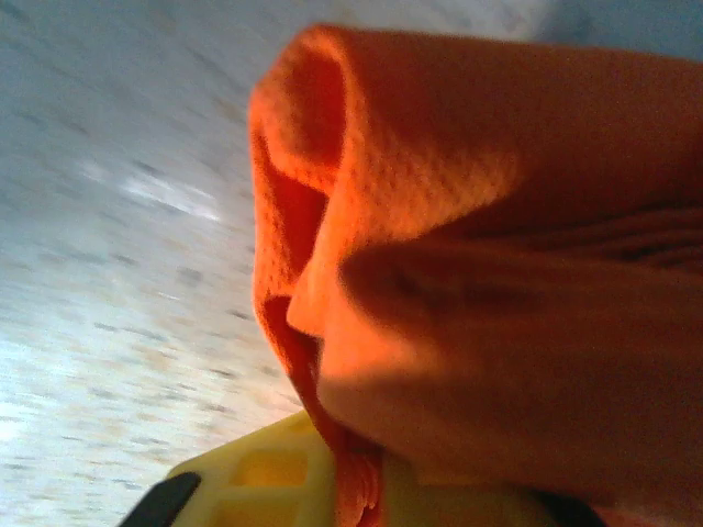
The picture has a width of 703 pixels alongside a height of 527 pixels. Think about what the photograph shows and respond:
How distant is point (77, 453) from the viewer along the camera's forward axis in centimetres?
11.0

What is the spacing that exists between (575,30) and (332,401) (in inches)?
2.57

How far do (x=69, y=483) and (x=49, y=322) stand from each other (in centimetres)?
5.8

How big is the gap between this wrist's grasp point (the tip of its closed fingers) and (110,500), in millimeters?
83

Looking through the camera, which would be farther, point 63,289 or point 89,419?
point 89,419

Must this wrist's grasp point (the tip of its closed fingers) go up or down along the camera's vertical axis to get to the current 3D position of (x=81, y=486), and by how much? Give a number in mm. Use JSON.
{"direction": "down", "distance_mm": 26}

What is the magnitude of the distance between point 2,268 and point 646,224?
0.11m

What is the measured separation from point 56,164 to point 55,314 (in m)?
0.03

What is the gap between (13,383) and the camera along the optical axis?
0.315 ft

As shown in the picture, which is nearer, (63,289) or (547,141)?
(547,141)

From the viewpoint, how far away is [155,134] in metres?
0.07

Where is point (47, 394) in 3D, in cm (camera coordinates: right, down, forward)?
(-7.1, 2.9, 9.8)

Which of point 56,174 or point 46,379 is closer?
point 56,174

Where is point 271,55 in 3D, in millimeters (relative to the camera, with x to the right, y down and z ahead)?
(-12, -31, 63)

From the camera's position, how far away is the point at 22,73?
0.06m

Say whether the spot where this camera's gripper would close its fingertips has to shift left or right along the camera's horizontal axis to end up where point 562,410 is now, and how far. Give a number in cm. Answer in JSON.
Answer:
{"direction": "right", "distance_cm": 2.5}

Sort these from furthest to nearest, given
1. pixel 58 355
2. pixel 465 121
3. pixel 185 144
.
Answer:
pixel 58 355 > pixel 185 144 > pixel 465 121

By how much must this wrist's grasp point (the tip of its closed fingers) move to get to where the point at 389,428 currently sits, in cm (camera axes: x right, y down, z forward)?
(0.4, -1.2, -3.3)

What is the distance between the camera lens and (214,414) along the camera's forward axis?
10.4 centimetres

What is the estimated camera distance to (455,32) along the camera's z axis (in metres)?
0.06

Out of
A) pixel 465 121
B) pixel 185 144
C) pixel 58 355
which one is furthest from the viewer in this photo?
pixel 58 355

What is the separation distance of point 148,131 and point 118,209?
0.02m

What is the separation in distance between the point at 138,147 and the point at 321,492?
0.06 metres

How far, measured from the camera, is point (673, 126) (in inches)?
2.18

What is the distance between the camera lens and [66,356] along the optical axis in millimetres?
92

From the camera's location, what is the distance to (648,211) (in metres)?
0.06

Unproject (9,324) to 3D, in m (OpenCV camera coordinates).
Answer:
(-0.070, 0.012, 0.087)
